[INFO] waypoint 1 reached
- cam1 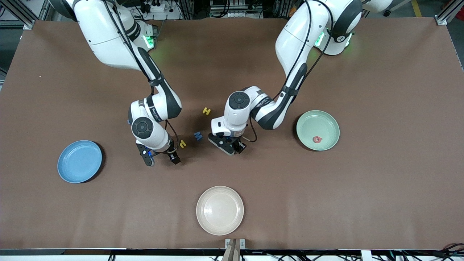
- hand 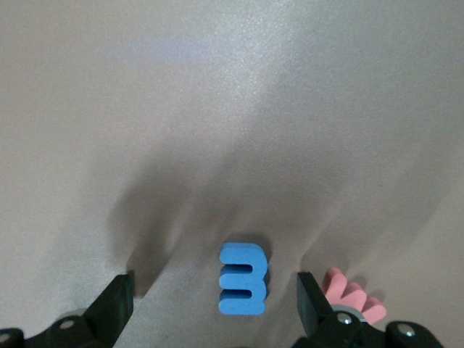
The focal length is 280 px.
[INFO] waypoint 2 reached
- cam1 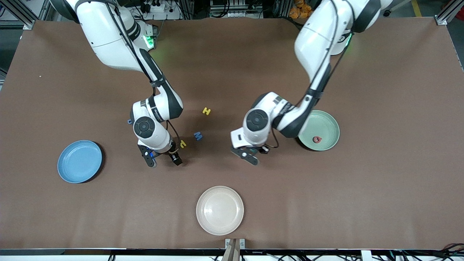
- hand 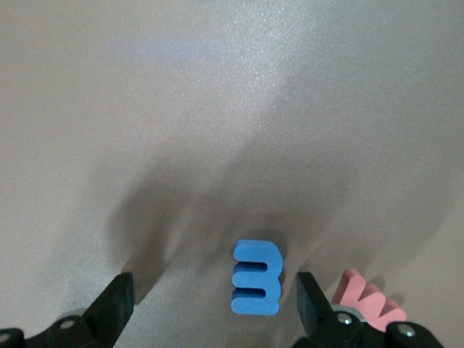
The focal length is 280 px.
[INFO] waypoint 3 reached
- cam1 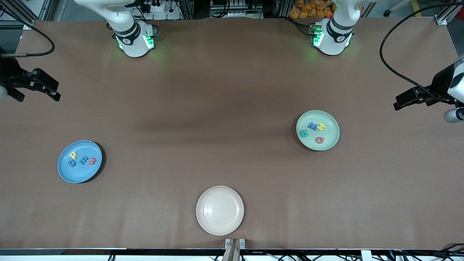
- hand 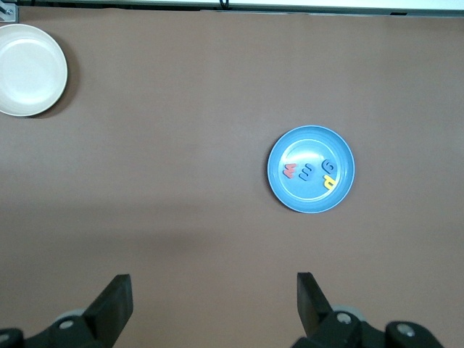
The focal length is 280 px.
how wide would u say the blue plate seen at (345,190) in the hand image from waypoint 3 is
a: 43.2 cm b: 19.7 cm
b

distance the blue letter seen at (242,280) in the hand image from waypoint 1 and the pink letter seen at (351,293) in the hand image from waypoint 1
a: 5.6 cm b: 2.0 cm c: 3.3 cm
a

